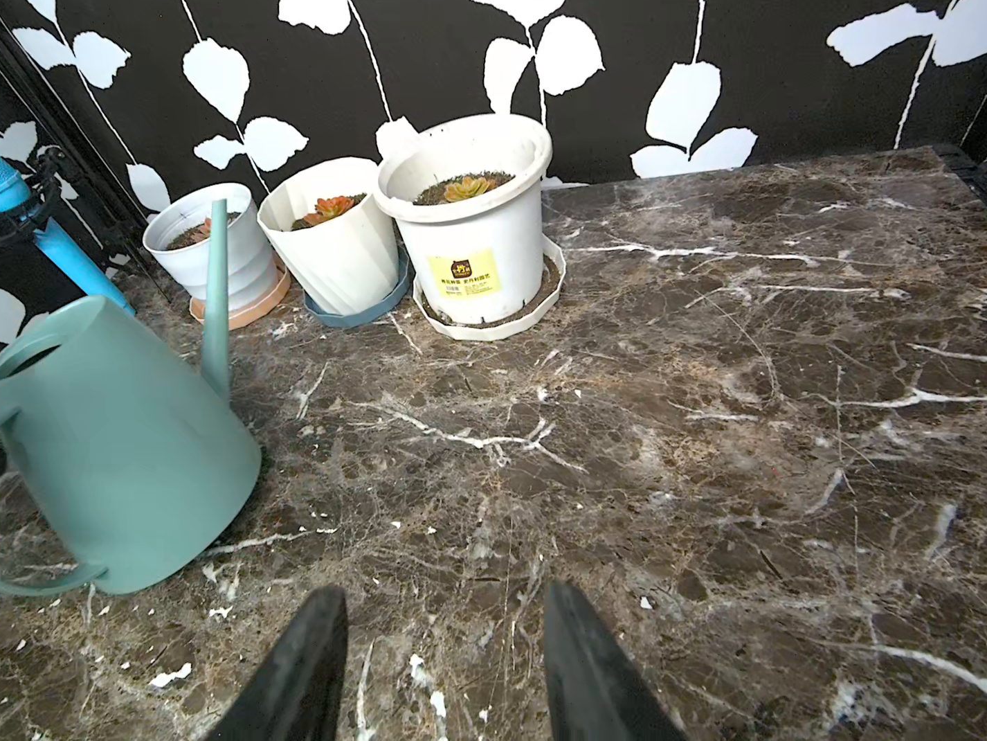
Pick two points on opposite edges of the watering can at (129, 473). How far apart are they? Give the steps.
Actual span ≈ 18.8 cm
Edge pixels: (45, 319), (180, 567)
Apparent span = sqrt((180 - 45)^2 + (567 - 319)^2) = 282 px
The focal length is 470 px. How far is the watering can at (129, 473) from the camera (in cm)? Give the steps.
Depth = focal length * actual span / apparent span = 470 * 18.8 / 282 = 31.3 cm
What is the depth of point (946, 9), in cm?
45.6
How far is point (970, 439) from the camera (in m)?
0.31
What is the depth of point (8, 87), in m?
0.69
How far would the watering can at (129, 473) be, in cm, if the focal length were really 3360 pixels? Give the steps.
Depth = focal length * actual span / apparent span = 3360 * 18.8 / 282 = 224.0 cm
